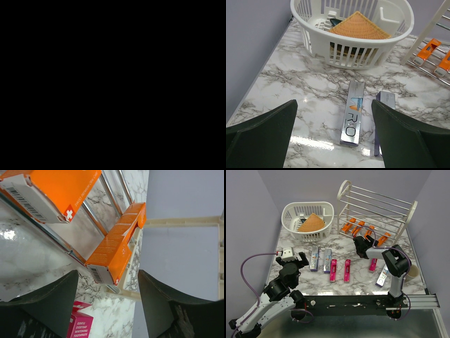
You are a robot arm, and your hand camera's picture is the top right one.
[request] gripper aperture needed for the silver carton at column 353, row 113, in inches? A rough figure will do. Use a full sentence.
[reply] A gripper closing on the silver carton at column 353, row 113 needs an opening of about 2 in.
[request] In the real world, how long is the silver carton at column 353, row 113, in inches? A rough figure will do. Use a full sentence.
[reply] The true length of the silver carton at column 353, row 113, not its pixel size, is 7 in.
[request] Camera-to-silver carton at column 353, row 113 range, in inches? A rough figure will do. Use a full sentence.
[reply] The camera sees the silver carton at column 353, row 113 at a depth of 15 in.
